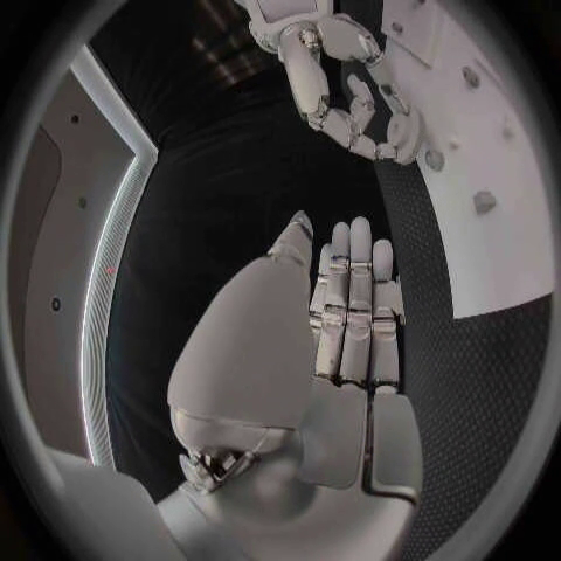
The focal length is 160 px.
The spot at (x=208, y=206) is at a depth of 0.804 m.
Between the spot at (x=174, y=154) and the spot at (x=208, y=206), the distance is 0.894 m.
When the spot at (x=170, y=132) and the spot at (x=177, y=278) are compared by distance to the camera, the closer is the spot at (x=177, y=278).
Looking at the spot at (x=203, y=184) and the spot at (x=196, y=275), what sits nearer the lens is the spot at (x=196, y=275).
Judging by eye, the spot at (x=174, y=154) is 1.100 m from the camera.
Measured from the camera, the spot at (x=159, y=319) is 0.659 m away.
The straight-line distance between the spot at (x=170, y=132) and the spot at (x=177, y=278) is 1.345 m.
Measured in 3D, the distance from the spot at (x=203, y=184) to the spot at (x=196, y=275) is 0.517 m.
